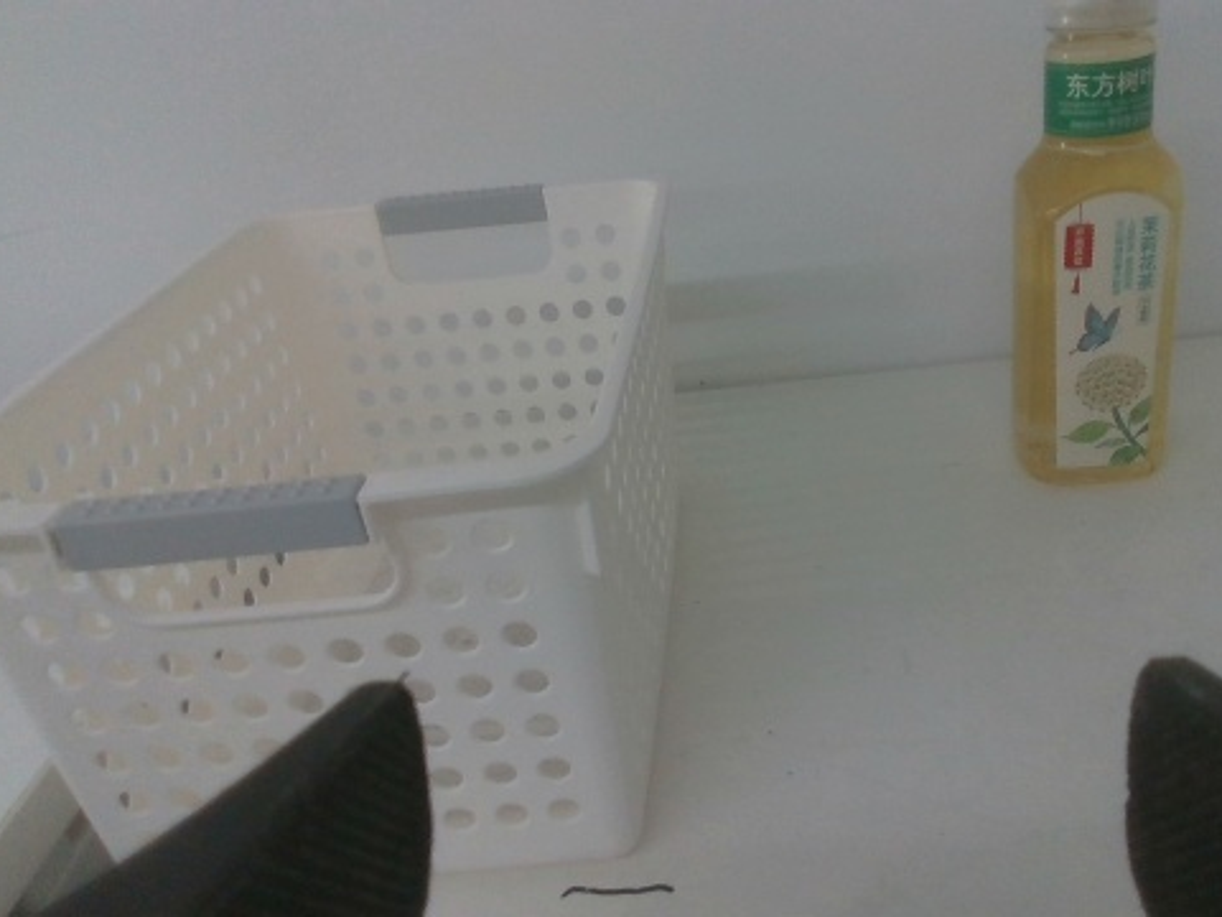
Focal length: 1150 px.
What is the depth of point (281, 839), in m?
0.09
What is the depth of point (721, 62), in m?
0.56
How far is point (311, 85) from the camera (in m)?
0.57
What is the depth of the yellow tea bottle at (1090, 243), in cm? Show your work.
True size ≈ 6.2 cm
Endpoints: (1017, 243), (1179, 243)
Size in pixels = 1179 - 1017 = 162 px
Depth = focal length · true size / size in pixels = 1150 · 6.2 / 162 = 44.0 cm
